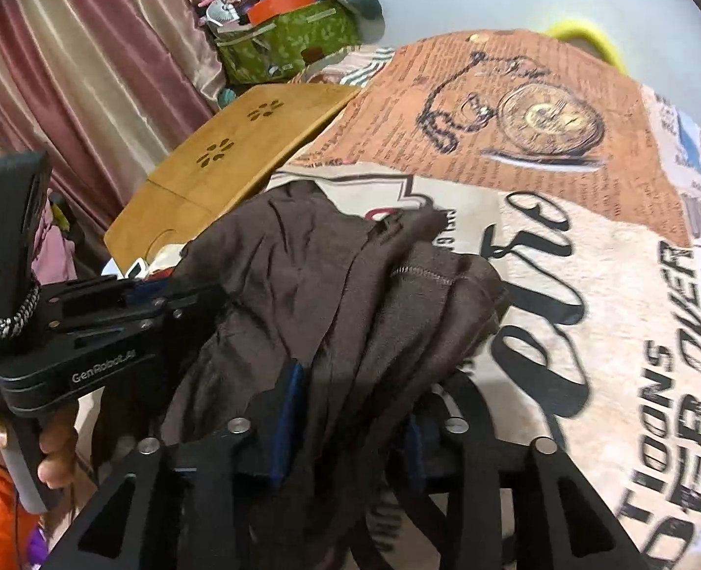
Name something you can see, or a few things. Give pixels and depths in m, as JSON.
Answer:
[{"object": "garment", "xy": [353, 284], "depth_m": 0.128}]

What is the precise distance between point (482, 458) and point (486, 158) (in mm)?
270

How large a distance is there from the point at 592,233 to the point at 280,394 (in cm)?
21.9

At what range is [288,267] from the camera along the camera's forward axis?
16.2 centimetres

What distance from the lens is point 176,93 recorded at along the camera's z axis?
1036 mm

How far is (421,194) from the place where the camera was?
0.249 m

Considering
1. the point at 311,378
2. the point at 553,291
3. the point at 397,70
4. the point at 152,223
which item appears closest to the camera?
the point at 311,378

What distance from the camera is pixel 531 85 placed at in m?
0.264

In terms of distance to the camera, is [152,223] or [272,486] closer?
[272,486]

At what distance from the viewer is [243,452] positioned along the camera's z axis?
0.067 m

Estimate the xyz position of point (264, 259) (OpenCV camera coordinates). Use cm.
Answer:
(-5.0, -1.5, 17.1)

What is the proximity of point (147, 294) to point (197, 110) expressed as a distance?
1447 mm

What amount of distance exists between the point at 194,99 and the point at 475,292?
1.560m

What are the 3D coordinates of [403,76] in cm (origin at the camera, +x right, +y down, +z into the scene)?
(7.8, -30.2, 35.7)

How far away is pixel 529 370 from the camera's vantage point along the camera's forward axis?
11.2 centimetres

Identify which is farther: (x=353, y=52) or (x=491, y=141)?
(x=353, y=52)

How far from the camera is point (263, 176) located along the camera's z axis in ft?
1.314

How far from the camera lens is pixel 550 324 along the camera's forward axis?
0.128m
